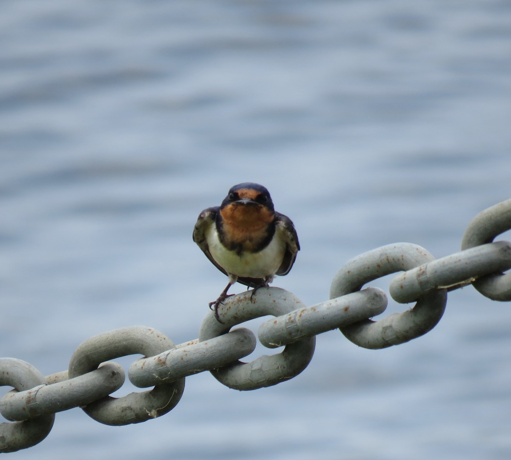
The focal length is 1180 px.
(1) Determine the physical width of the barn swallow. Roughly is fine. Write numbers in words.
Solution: fifty-eight millimetres
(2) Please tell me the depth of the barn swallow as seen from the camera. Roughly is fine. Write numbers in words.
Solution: six hundred ninety-five millimetres
